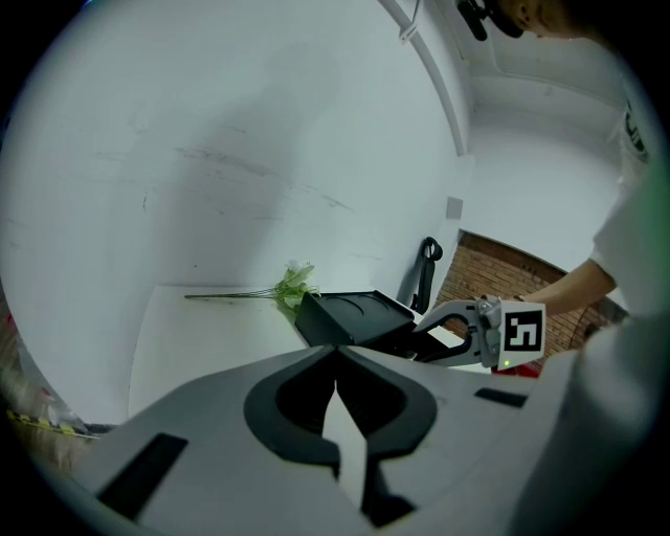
### If you stretched a string from point (x=309, y=221) straight to point (x=406, y=188), how long would it be (centimetres)? Format: JSON
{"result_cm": 59.4}

### Estimate how far from the lens point (x=406, y=188) is. (in centimetres) Format: JSON
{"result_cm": 73.0}

### Compute the depth of point (x=309, y=221) in camera coordinates. (in centimetres) Format: JSON
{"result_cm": 44.9}

### So how far away from us is point (x=466, y=155) in this picture (centimetres)? Format: JSON
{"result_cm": 115.7}

### Quick one: depth of point (x=310, y=326) (centimetres)? Format: JSON
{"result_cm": 27.9}

### More than 20 centimeters between the camera and point (x=194, y=287)? Format: JSON
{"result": true}

### From point (x=473, y=223), how far is point (x=466, y=155) (centimetres)? Format: JSON
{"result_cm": 73.9}

### which of point (x=473, y=223) and point (x=319, y=225) does the camera see from farther away
Format: JSON
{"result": "point (x=473, y=223)"}

